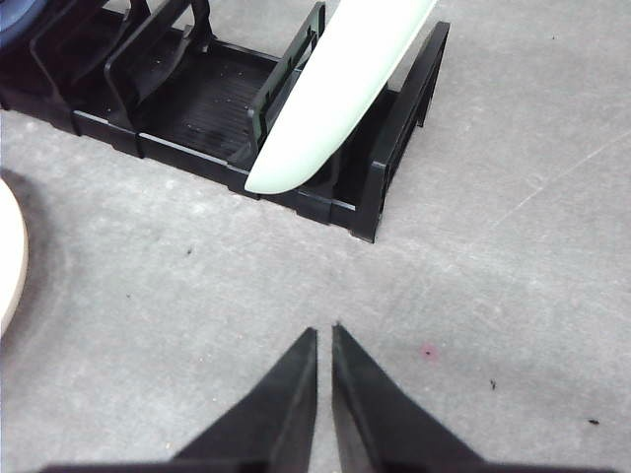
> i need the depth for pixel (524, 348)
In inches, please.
I'd say 10in.
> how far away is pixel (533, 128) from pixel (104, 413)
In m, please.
~0.33m
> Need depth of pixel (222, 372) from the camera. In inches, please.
Close to 10in.
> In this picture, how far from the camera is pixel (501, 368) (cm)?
It's roughly 25cm from the lens.
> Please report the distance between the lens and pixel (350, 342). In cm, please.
Pixel (350, 342) sits about 11cm away.
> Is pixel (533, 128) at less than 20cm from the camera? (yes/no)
No
